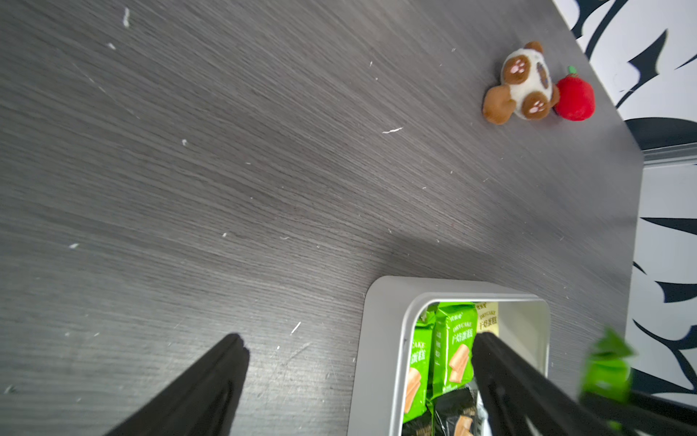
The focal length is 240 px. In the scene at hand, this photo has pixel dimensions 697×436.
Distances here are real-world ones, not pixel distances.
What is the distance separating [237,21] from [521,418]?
0.239 metres

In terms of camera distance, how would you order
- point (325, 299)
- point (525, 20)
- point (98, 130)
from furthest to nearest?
point (525, 20)
point (325, 299)
point (98, 130)

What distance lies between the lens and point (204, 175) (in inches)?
6.06

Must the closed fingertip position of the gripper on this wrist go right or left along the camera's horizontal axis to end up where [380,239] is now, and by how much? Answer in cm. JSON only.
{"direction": "right", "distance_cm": 2.5}

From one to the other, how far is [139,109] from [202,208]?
0.201 feet

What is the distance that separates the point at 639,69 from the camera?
464mm

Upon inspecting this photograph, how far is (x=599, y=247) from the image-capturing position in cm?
44.9

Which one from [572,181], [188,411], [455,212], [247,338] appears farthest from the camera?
[572,181]

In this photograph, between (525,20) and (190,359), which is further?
(525,20)

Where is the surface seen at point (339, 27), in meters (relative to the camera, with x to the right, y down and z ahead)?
(-0.010, -0.142, 0.200)

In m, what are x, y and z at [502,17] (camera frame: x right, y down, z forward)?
(0.194, -0.233, 0.311)

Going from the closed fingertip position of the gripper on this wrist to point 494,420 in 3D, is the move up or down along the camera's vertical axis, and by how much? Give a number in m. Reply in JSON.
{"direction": "down", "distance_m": 0.017}

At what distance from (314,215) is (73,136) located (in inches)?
5.40

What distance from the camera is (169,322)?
0.144 meters

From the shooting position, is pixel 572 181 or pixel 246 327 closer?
pixel 246 327

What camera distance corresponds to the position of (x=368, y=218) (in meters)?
0.211

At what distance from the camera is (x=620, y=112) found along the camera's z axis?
0.542m

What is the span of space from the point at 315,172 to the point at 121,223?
119 millimetres

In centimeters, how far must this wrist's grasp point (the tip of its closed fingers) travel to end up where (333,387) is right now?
12.8

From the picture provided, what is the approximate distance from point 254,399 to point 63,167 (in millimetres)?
168

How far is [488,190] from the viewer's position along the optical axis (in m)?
0.291

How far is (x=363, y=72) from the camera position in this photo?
210mm

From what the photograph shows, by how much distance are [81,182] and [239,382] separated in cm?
12.9

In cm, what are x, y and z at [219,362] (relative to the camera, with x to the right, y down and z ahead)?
(-4.5, 4.8, 8.2)

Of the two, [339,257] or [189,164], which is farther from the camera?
[339,257]

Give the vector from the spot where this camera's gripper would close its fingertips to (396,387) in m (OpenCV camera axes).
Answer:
(0.029, 0.056, 0.063)

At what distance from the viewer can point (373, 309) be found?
0.197 metres
